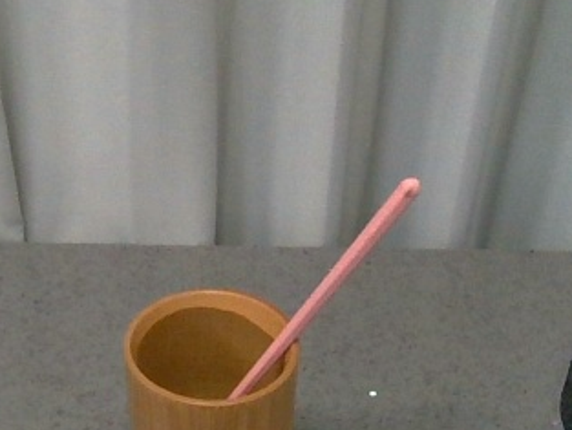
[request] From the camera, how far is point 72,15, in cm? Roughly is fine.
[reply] It's roughly 54 centimeters from the lens.
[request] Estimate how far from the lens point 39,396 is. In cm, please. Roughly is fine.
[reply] I'd estimate 47 centimeters.
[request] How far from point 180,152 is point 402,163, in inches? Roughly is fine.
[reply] About 8 inches.
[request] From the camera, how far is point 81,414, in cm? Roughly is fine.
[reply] Close to 46 centimeters.
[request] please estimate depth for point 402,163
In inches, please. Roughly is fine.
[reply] Roughly 26 inches.
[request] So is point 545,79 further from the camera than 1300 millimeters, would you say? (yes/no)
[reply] No
